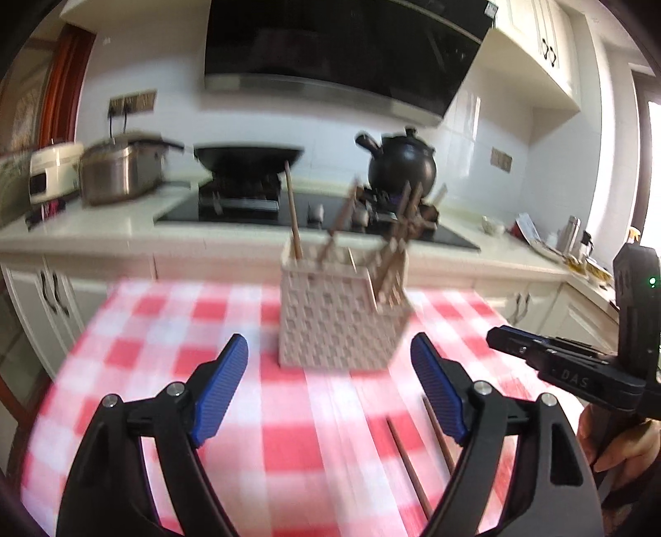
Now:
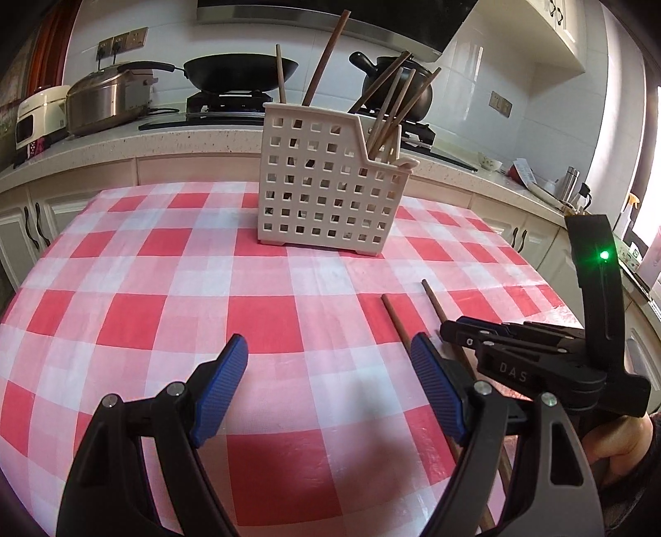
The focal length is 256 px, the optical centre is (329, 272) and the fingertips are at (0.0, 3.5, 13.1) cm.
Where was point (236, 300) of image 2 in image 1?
[267, 427]
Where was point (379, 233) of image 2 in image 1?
[386, 359]
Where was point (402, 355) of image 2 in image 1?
[401, 469]
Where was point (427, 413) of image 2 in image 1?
[417, 511]
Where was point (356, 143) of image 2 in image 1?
[366, 296]
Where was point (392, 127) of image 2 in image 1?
[399, 253]
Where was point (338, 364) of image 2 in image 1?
[351, 478]
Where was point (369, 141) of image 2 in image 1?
[377, 273]
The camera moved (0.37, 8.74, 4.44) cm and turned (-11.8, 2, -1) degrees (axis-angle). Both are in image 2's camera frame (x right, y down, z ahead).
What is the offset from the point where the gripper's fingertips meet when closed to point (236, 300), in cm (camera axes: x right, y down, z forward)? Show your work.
In image 1: (267, 427)
Lens distortion: too large to triangulate
Depth ≈ 20.0 cm
Right of the camera ≈ -7.7 cm
Down from the camera ≈ 2.3 cm
Offset = (right, down, depth) - fingertips = (-7.7, 2.3, 20.0) - (0.0, 3.5, 13.1) = (-7.7, -1.2, 6.9) cm
Would the fingertips close on that exact spot? no
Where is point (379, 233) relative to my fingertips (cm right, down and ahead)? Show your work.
In image 1: (386, 359)
Lens distortion: too large to triangulate
Depth ≈ 27.1 cm
Right of the camera = (x - centre x) * depth / focal length = (379 - 329) * 27.1 / 256 = 5.3 cm
Down from the camera = (y - centre y) * depth / focal length = (233 - 272) * 27.1 / 256 = -4.1 cm
Offset = (right, down, depth) - fingertips = (5.3, -4.1, 27.1) - (0.0, 3.5, 13.1) = (5.3, -7.6, 14.0) cm
Would the fingertips close on that exact spot? no
